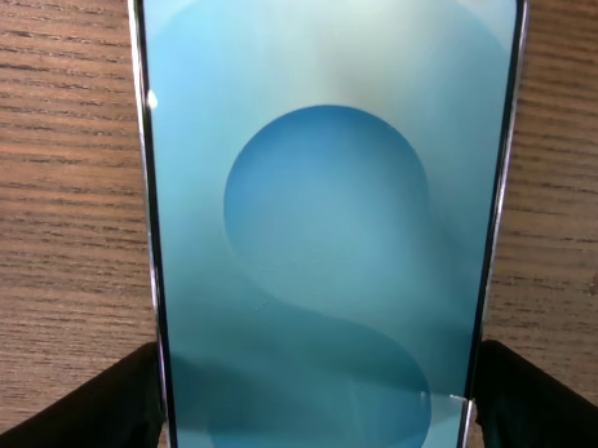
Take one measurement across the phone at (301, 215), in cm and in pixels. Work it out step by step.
Physical size ≈ 6.7 cm
Endpoints: (149, 215), (499, 215)
Apparent size = 499 − 149 = 350 px
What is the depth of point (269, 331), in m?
0.082
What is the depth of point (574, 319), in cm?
10.4
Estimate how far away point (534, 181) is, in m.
0.095
